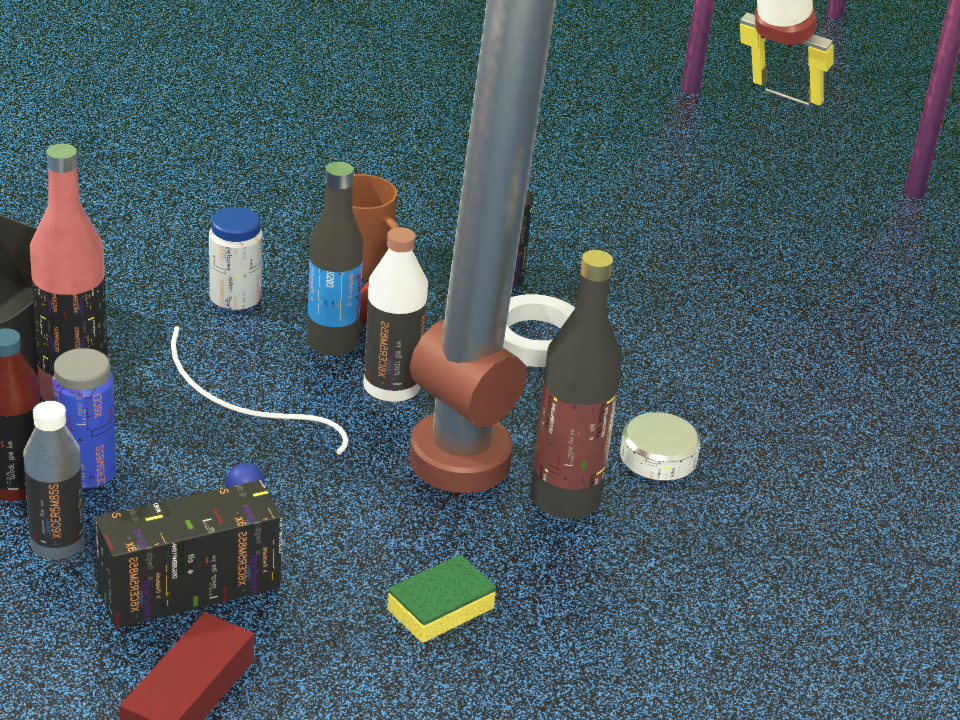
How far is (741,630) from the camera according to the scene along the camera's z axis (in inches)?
77.29

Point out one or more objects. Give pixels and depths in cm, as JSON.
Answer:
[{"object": "jar", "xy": [88, 410], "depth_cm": 199.4}]

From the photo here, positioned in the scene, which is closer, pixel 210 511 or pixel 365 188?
pixel 210 511

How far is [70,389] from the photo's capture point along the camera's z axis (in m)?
1.98

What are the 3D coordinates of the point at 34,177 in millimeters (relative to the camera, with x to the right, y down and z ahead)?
(-571, -234, 2546)

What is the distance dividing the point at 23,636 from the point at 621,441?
675mm

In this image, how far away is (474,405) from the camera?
2026 millimetres

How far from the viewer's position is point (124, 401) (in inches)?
85.97

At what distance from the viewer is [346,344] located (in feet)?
7.48

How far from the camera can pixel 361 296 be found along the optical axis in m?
2.30

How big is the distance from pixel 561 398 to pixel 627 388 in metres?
0.29

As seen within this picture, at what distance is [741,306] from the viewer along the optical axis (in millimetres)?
2431

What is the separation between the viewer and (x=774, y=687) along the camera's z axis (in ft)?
6.24

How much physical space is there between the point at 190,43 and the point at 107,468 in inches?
39.48

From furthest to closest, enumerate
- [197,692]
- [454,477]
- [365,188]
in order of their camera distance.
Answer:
[365,188], [454,477], [197,692]

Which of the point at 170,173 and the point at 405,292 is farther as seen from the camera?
the point at 170,173

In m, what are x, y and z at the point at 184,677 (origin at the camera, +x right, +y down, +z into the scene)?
(-0.268, 0.288, 1.802)

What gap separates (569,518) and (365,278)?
0.49 metres
